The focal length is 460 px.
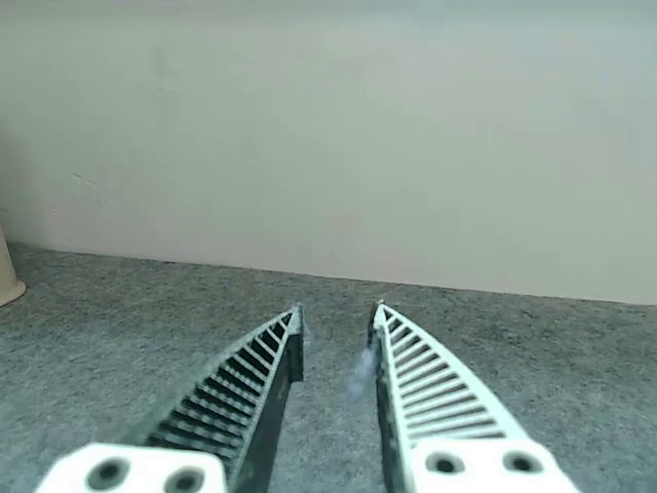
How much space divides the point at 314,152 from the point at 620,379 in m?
0.253

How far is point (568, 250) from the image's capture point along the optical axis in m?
0.351

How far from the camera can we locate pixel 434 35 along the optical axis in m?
0.309

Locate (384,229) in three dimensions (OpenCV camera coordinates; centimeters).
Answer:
(4.5, -1.4, 37.5)

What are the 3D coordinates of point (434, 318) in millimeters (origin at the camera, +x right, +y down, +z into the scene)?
(77, 52, 338)

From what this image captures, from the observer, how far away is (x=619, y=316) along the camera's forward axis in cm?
33.8

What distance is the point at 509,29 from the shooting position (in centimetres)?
29.9

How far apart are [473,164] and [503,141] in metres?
0.025

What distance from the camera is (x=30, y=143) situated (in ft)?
1.330

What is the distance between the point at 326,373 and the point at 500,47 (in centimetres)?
23.8

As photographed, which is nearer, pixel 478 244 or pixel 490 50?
pixel 490 50

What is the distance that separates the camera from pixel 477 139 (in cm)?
33.1

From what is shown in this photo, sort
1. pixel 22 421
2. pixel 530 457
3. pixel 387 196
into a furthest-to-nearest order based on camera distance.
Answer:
pixel 387 196 → pixel 22 421 → pixel 530 457

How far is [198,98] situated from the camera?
35.8 centimetres

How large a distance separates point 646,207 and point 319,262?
245 millimetres

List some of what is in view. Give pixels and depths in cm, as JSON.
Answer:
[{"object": "wall", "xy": [329, 134], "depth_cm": 35.0}]

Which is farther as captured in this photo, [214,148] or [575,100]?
[214,148]

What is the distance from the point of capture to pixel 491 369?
289 millimetres
